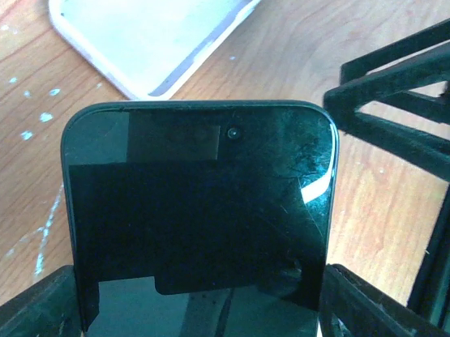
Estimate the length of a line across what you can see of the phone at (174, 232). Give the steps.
Physical span ≈ 7.2 cm
Endpoints: (70, 232), (327, 232)
Apparent span = 327 - 70 = 257 px
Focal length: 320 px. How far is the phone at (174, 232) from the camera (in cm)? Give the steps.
Depth = focal length · physical span / apparent span = 320 · 7.2 / 257 = 9.0 cm
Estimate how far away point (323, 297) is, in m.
0.092
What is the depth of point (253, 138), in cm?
8.2
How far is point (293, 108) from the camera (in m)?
0.080
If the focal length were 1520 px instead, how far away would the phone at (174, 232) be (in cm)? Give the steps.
Depth = focal length · physical span / apparent span = 1520 · 7.2 / 257 = 42.6 cm
